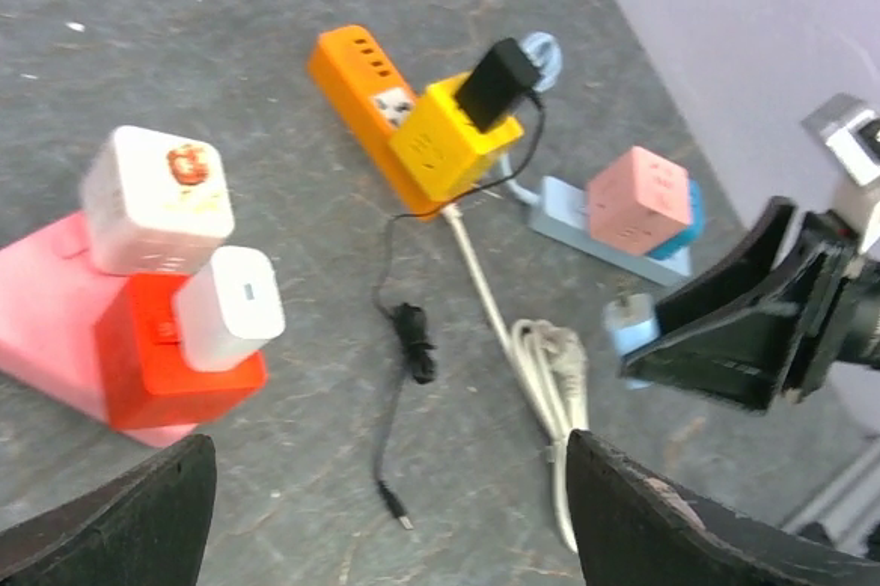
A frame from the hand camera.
> If the yellow cube at 445,151 and the white cube at 152,189 got mixed up and traded places, where would the yellow cube at 445,151 sit relative to the white cube at 152,189 afterward, right or left?
(A) right (B) left
(B)
> Suppose a haze effect is added that grows stronger toward the top of the picture; which of the white cube at 152,189 or the white charger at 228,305 looks hazier?
(A) the white cube (B) the white charger
(A)
> If a detector's box slid from the white charger onto the yellow cube at 445,151 by mistake, did it slide right or left?
(A) left (B) right
(B)
> If this scene were split into depth-ordered layers for compositing, would the layer for the white charger sit above the layer for the pink cube at 636,195?
(A) yes (B) no
(A)
> In a swap of the white charger and the pink cube at 636,195, is the white charger's trip across the image toward the left or right?
(A) right (B) left
(A)
